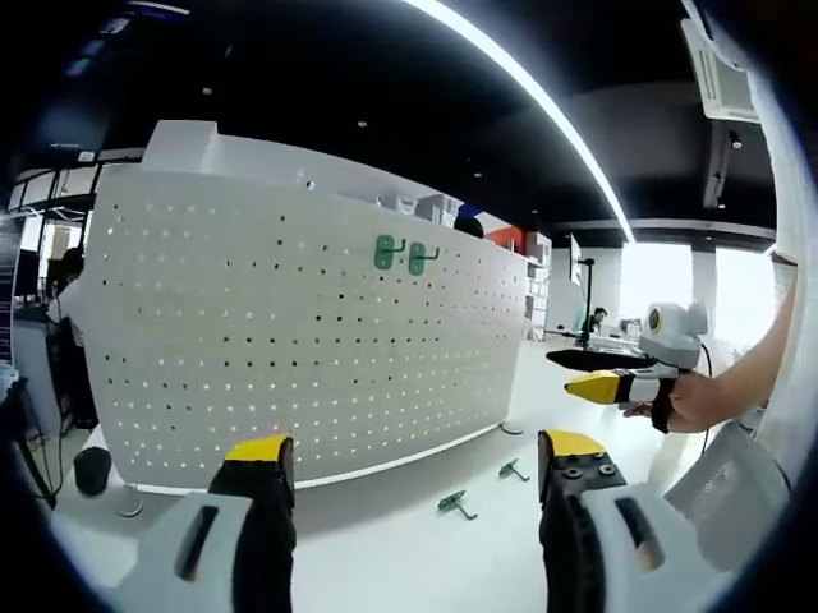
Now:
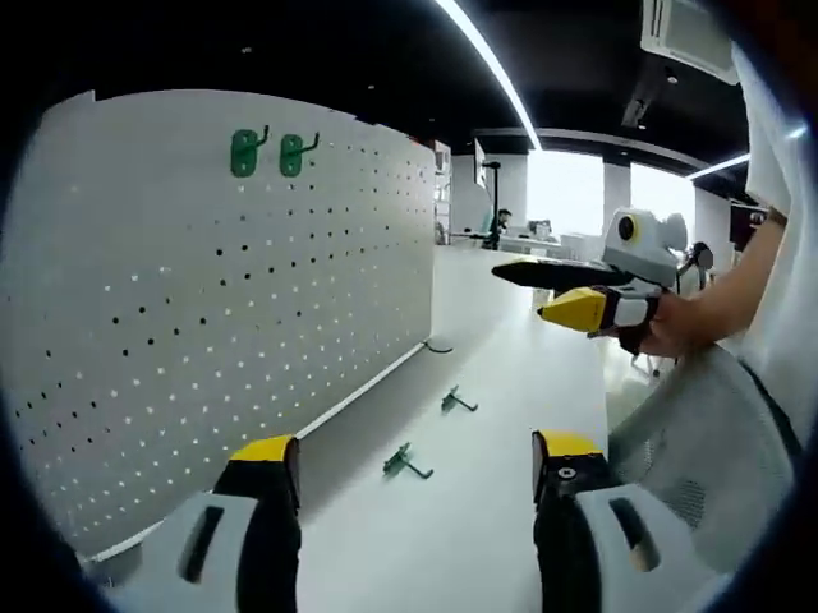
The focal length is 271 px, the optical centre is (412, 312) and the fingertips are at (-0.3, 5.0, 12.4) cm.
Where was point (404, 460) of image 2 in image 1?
[457, 503]
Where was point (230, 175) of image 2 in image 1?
[373, 266]
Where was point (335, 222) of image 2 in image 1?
[442, 314]
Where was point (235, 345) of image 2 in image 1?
[339, 387]
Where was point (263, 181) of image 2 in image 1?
[395, 275]
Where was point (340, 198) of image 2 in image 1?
[449, 296]
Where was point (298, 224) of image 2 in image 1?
[415, 311]
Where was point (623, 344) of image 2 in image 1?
[654, 423]
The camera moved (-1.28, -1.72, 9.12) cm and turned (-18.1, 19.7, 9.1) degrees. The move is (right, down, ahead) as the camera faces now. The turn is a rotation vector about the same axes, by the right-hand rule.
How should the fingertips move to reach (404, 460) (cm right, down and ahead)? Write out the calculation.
In image 1: (457, 503)
Lens distortion: too large to triangulate
Estimated depth ≈ 26.5 cm
Right of the camera ≈ -0.9 cm
Down from the camera ≈ 16.2 cm
Offset = (right, down, depth) - fingertips = (-0.9, 16.2, 26.5) - (-0.3, 5.0, 12.4) = (-0.6, 11.2, 14.1) cm
Would closing now pinch that exact spot? no
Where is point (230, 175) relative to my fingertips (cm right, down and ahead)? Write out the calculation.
In image 1: (373, 266)
Lens distortion: too large to triangulate
Estimated depth ≈ 16.4 cm
Right of the camera ≈ -15.0 cm
Down from the camera ≈ -11.2 cm
Offset = (right, down, depth) - fingertips = (-15.0, -11.2, 16.4) - (-0.3, 5.0, 12.4) = (-14.7, -16.2, 4.0) cm
Would closing now pinch that exact spot? no
